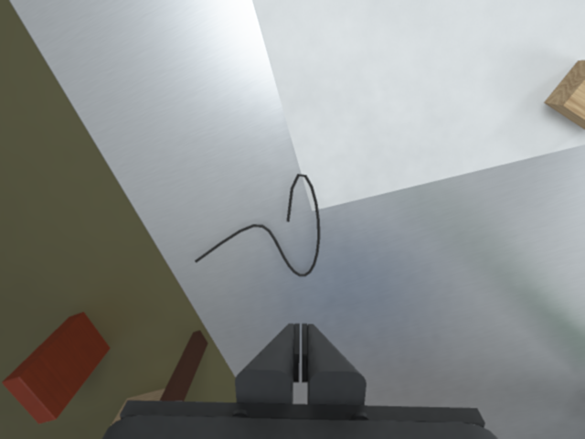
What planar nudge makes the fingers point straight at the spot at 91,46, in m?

0.188 m left; 0.128 m up

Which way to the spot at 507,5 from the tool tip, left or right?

right

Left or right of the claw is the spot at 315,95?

right

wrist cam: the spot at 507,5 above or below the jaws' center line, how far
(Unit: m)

0.155 m up

